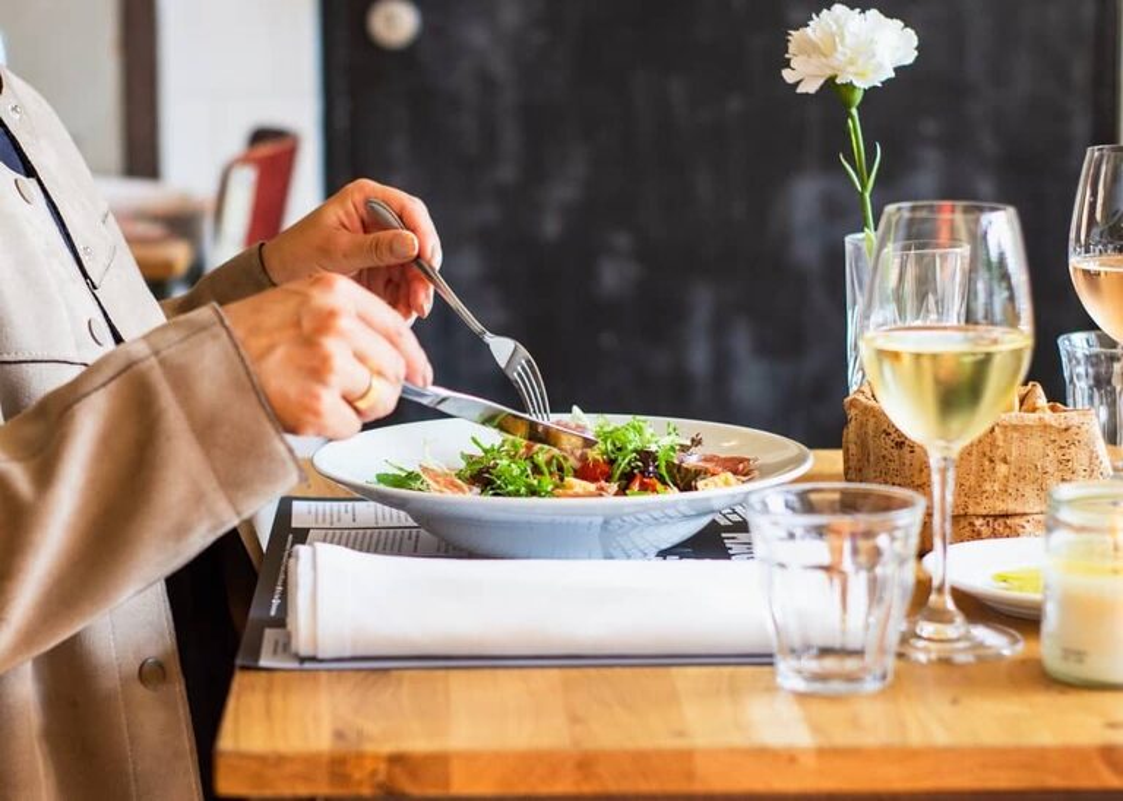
How wide is the second wine glass at (949, 369), so I know how far to open the claw? Reply in plain English. Best guess: 0.08 metres.
How far is the fork from where the picture was taken? Reply in plain English. The depth is 1.55 metres.
Which object, the white plate at (550, 516) or the second wine glass at (949, 369), has the longer longest side? Reply in plain English. The white plate is physically larger.
The white folded napkin — real length? Reply in plain English. Maybe 0.23 metres.
